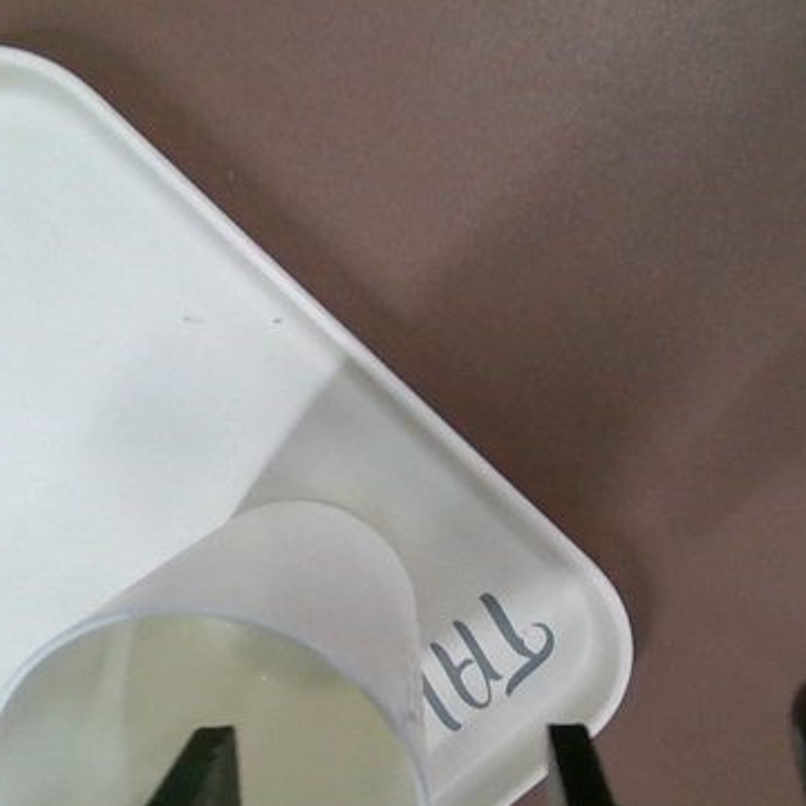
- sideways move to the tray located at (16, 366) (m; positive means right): -0.094
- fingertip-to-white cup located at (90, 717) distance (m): 0.060
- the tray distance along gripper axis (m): 0.057
